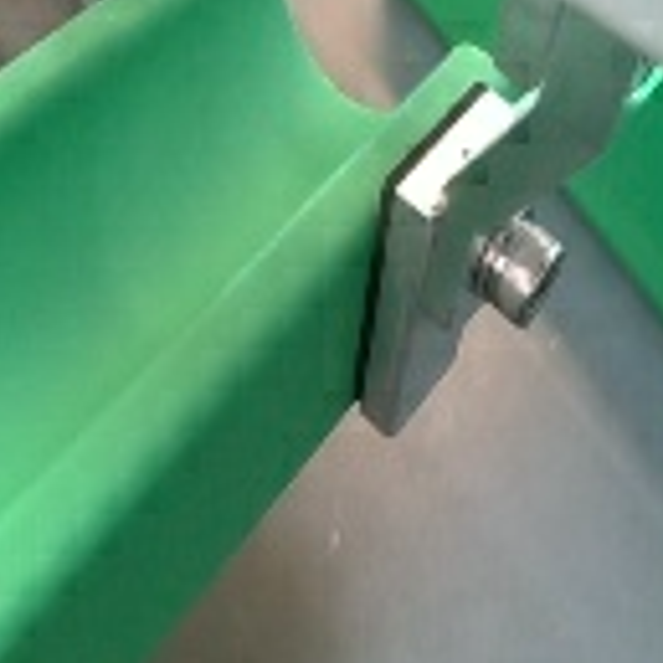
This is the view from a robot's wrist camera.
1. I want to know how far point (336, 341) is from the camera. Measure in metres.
0.129 m
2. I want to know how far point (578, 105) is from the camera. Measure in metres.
0.108 m
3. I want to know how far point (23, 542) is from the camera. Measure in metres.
0.090 m
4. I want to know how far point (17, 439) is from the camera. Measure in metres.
0.116 m
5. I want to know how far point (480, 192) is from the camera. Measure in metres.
0.117 m
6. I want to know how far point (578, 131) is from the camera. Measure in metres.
0.110 m
